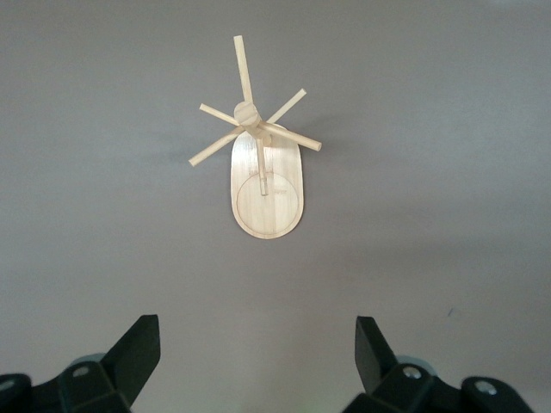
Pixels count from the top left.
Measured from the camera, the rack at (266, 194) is 46.8 cm away.
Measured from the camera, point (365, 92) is 62.1 cm away.
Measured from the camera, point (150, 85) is 63.1 cm away.
